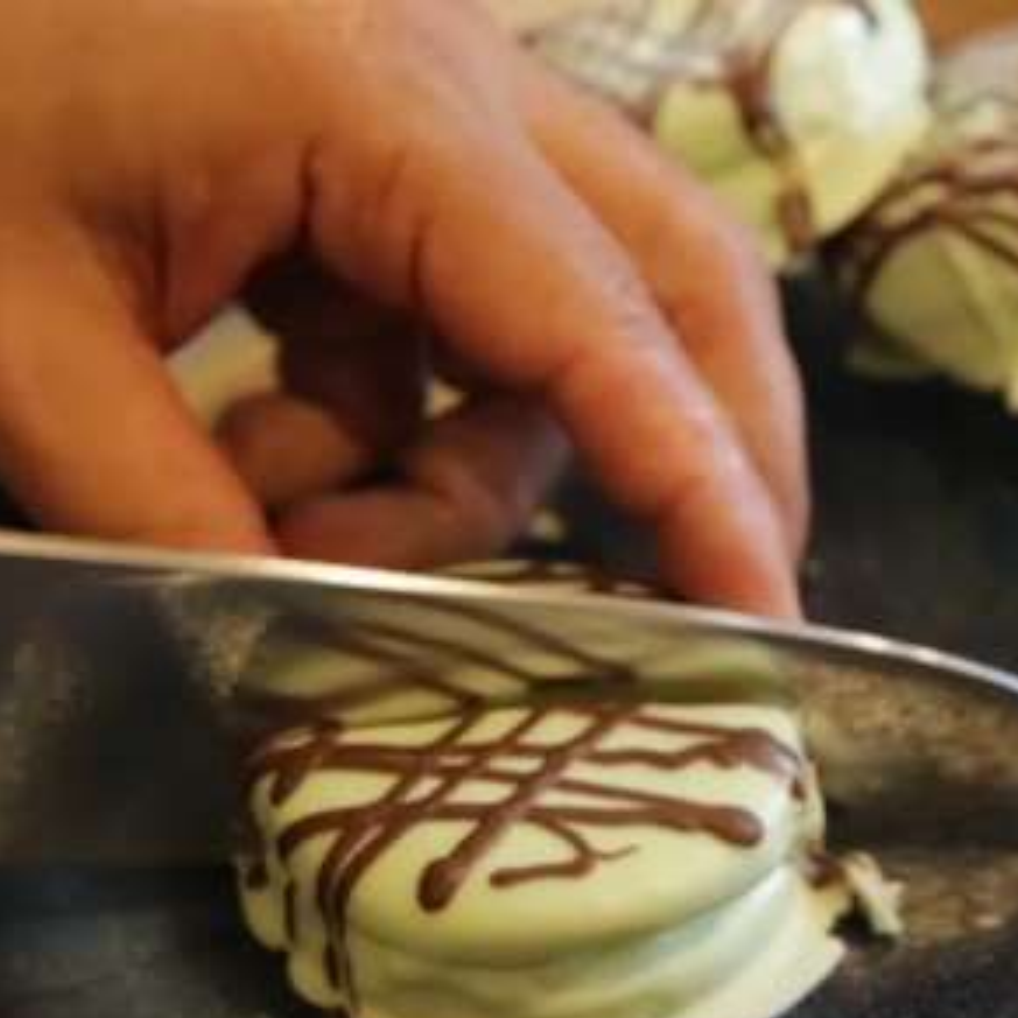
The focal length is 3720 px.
<question>How much distance lies between the dessert on plate at (540, 851) and the surface at (8, 816), point to point (centimeters)?</question>
<answer>about 5.7 cm</answer>
<question>What distance separates the surface at (57, 925) from the surface at (974, 550) (centimeters)?</question>
<answer>about 12.9 cm</answer>
<question>Let me know the depth of the dessert on plate at (540, 851). [centimeters]</question>
<answer>about 38.2 cm</answer>
